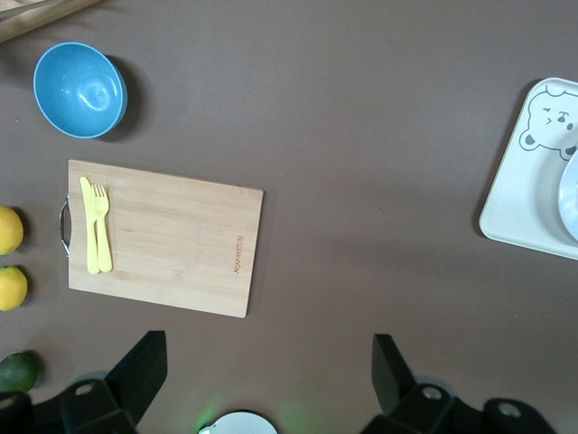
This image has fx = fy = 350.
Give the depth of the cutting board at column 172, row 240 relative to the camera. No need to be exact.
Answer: 61 centimeters
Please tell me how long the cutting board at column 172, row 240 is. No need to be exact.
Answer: 34 centimeters
